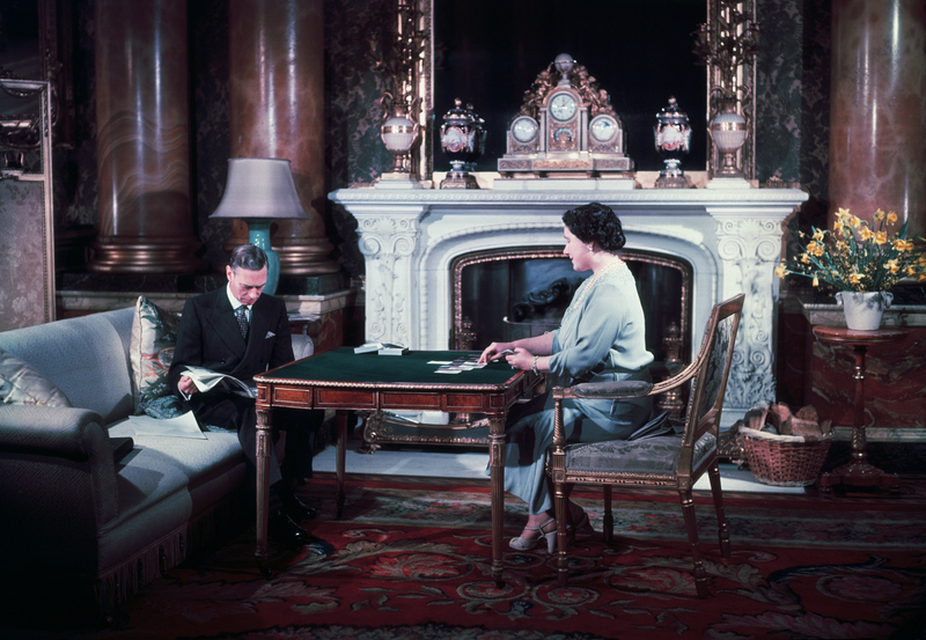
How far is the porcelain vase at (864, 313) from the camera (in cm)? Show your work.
Edge pixels: (835, 297), (893, 297)
True size ≈ 28.8 cm
Size in the image = 893 - 835 = 58 px
Focal length ≈ 910 px
Depth = focal length · true size / size in the image = 910 · 28.8 / 58 = 451.9 cm
